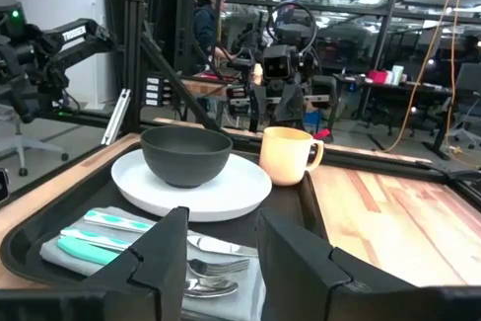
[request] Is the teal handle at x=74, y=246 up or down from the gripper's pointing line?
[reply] Down
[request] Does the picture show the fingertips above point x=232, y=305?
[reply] Yes
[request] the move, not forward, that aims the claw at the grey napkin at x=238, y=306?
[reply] Right by 1.1 inches; down by 6.6 inches
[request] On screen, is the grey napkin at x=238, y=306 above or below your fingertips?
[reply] Below
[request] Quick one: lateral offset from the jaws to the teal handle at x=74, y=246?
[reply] Left by 5.5 inches
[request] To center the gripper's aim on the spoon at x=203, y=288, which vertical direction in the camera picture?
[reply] Down
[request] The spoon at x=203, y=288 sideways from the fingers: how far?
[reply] Left by 0.2 inches
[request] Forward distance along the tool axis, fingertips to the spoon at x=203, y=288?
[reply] 6.2 inches
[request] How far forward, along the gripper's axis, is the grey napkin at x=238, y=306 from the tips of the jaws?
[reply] 5.5 inches
